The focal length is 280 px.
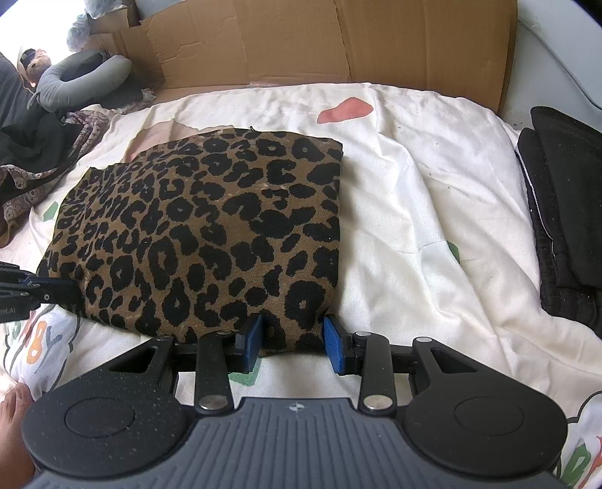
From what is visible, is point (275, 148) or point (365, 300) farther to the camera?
point (275, 148)

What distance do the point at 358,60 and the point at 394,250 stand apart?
31.3 cm

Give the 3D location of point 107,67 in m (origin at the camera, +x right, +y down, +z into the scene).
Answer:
(-0.464, -0.457, 0.436)

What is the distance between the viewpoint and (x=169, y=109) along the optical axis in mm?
397

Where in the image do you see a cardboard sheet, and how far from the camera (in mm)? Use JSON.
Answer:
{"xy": [301, 45], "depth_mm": 343}

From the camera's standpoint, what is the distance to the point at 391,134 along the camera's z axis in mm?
253

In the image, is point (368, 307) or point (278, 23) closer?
point (368, 307)

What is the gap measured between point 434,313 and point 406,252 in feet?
0.155

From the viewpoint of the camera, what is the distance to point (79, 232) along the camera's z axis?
0.202 metres

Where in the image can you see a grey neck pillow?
(82,79)

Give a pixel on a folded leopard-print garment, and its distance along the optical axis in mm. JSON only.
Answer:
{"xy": [207, 233], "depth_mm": 176}

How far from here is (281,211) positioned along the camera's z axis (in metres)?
0.185

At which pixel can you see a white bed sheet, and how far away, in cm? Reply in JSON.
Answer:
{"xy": [414, 188], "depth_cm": 18.1}

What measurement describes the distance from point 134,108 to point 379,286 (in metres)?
0.658

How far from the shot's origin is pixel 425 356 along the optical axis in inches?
2.89

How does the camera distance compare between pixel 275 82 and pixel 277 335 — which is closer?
pixel 277 335

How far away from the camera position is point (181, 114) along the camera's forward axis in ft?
1.225

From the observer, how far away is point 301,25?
0.311 metres

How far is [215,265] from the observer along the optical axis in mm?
167

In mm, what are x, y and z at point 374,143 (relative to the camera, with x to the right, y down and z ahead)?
(74, -109, 249)

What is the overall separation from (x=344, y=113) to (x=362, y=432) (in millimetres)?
326
